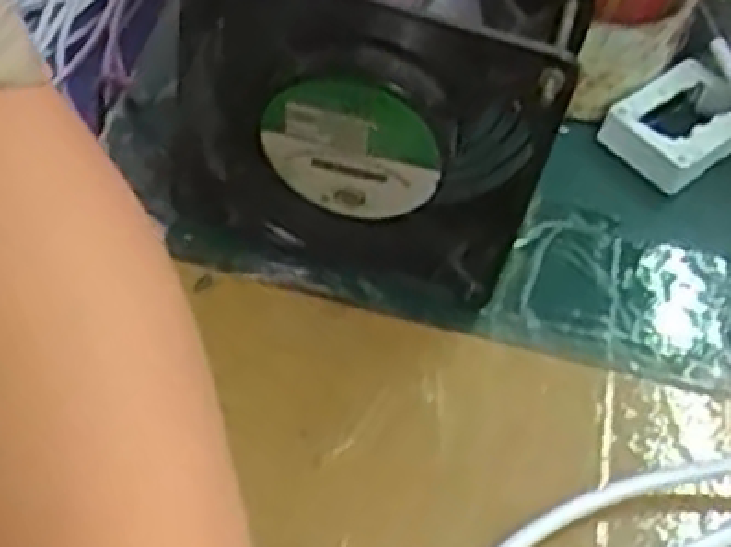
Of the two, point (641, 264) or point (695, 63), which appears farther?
point (695, 63)

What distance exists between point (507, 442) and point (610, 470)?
0.034 m

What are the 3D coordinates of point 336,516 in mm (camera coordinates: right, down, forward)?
(-9, 75, 369)

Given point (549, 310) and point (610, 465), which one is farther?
point (549, 310)

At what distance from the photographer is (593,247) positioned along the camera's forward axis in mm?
446

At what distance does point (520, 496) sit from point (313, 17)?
161 mm

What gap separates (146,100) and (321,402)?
149mm

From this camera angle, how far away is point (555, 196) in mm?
461

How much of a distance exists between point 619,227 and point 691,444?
0.314 feet

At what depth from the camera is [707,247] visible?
17.95 inches

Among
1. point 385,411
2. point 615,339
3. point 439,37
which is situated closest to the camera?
point 439,37

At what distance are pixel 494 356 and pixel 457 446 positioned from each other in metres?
0.041

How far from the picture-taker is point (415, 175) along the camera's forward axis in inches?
14.83

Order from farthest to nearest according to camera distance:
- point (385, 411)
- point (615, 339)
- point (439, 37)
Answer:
point (615, 339) > point (385, 411) > point (439, 37)

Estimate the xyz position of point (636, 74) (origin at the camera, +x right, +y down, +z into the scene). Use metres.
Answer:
(0.106, -0.078, 0.469)

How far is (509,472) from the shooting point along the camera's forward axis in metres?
0.378

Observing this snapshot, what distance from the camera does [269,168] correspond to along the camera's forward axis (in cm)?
39.6

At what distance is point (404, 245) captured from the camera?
1.343 feet

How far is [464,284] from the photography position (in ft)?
1.363

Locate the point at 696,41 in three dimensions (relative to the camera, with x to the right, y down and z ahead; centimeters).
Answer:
(13.7, -9.6, 49.5)

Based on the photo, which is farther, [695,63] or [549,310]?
[695,63]

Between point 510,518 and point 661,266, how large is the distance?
12.7cm

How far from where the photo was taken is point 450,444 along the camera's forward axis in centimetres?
38.1
